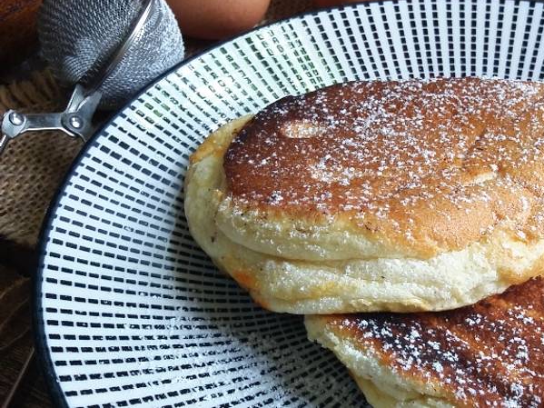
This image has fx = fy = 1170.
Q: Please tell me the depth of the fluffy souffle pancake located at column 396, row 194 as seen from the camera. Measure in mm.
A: 293 millimetres.
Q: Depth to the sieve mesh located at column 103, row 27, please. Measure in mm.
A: 383 millimetres.
